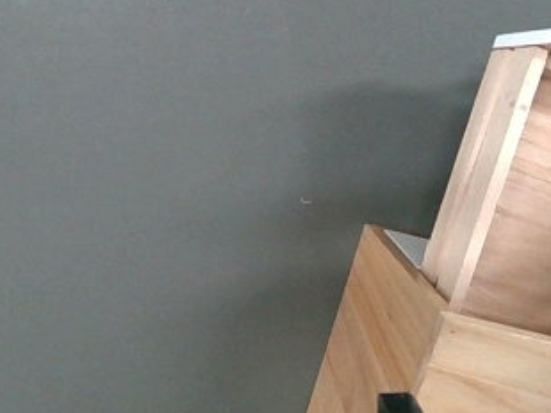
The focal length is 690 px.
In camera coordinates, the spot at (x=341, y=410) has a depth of 21 inches.
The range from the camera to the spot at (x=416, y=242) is 23 inches.
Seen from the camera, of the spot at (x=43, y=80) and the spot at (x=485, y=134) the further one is the spot at (x=43, y=80).
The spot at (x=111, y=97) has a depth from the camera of 22 inches.
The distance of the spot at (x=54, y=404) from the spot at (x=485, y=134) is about 17 inches.
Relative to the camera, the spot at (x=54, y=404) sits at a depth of 24 inches.
